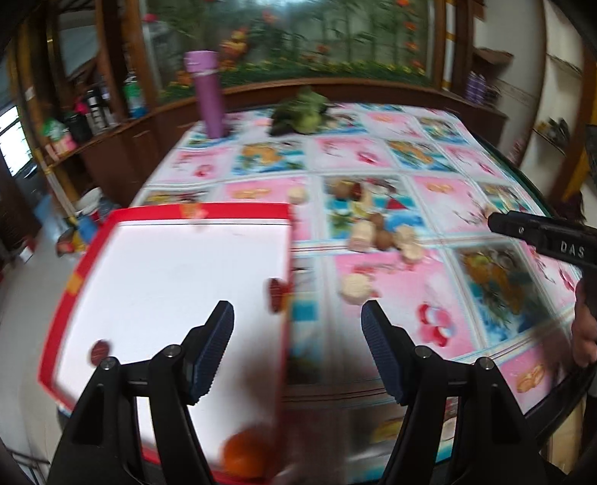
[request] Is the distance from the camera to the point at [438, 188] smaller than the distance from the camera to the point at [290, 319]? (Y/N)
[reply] N
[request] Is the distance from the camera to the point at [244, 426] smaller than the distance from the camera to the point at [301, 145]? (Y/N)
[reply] Y
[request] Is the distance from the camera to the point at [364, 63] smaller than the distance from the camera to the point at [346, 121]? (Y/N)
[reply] N
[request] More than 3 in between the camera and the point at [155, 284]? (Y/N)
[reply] Y
